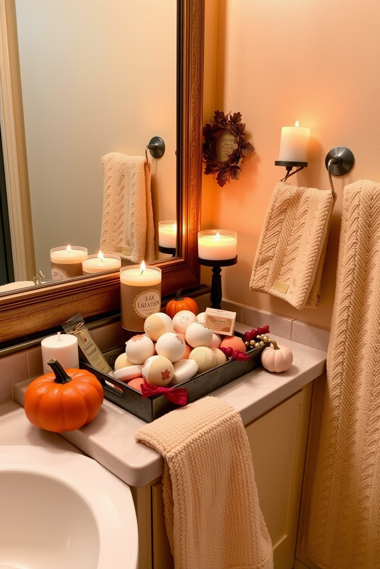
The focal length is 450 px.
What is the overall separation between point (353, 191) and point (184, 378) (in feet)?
1.86

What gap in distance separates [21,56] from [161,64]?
0.42m

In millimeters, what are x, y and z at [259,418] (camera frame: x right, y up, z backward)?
(162, -314, -1053)

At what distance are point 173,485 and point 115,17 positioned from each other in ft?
3.51

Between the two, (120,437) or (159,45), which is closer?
(120,437)

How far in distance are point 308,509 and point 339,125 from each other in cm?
107

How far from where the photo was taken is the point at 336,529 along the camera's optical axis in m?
1.19

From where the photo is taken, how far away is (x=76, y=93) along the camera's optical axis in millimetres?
1067

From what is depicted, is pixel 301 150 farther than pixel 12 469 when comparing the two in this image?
Yes

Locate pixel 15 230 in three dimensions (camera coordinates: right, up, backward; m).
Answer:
(-0.39, 0.12, -1.01)

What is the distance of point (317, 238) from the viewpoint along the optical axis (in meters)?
1.09

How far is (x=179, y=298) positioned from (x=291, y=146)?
49 cm

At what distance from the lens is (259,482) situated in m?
1.12

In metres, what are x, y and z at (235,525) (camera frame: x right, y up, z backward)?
(0.09, -0.49, -0.91)

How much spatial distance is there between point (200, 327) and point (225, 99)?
70 centimetres

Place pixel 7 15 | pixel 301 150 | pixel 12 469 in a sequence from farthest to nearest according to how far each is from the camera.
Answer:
1. pixel 301 150
2. pixel 7 15
3. pixel 12 469

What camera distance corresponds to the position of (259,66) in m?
1.23

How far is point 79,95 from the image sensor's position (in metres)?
1.07

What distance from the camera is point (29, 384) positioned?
0.98 meters

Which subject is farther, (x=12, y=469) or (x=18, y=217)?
(x=18, y=217)

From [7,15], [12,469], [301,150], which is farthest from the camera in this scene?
[301,150]

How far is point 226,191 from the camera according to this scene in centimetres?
139

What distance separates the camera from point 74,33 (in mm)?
1041
